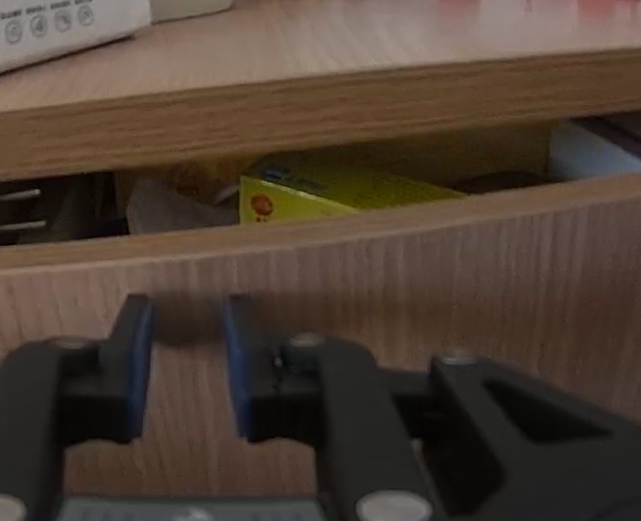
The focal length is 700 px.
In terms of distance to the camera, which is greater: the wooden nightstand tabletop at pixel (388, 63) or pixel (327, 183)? pixel (327, 183)
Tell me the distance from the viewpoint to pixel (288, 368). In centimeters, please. 11.1 cm
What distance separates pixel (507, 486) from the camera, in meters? 0.070 m
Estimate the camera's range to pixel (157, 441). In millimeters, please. 176 mm
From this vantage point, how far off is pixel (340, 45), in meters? 0.262 m
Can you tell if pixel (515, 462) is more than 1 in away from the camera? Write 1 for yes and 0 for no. 1
